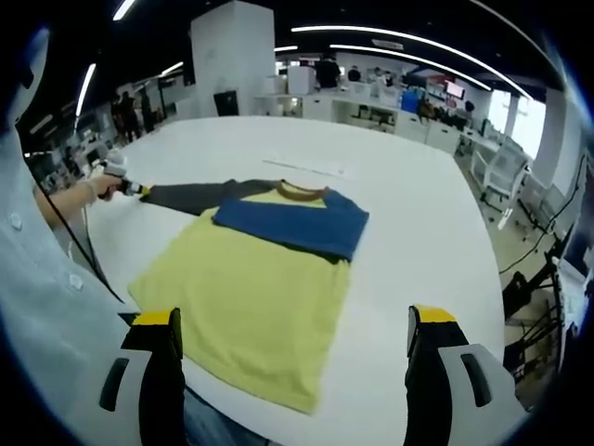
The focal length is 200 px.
How much extra depth does the thin pale strip at pixel (306, 166) have over the white table at pixel (419, 214)? In m, please.
0.169 metres behind.
point (403, 98) or the yellow shirt at pixel (251, 308) nearer to camera
Looks like the yellow shirt at pixel (251, 308).
How much deeper does point (345, 137) sit in the image than point (234, 301)? In m, please.
Depth difference is 0.521 metres.
Of the two, point (348, 71) and point (436, 181), which one is farther back?
Point (348, 71) is farther.
